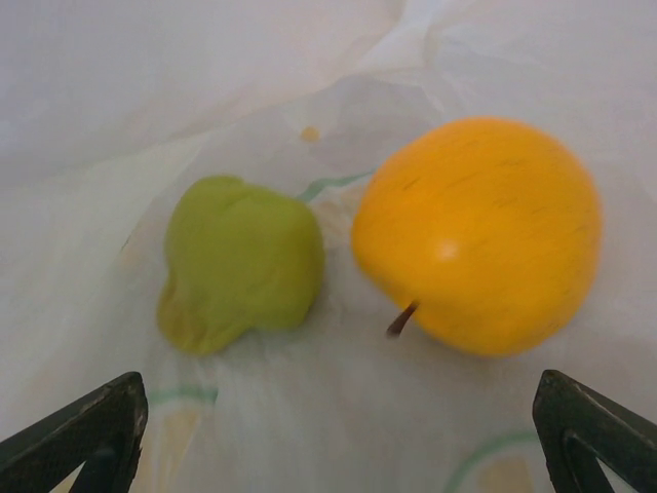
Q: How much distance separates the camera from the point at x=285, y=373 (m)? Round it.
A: Maybe 0.17 m.
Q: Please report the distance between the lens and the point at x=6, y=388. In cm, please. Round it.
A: The point at x=6, y=388 sits about 22 cm away.
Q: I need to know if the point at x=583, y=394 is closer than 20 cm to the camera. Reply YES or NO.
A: YES
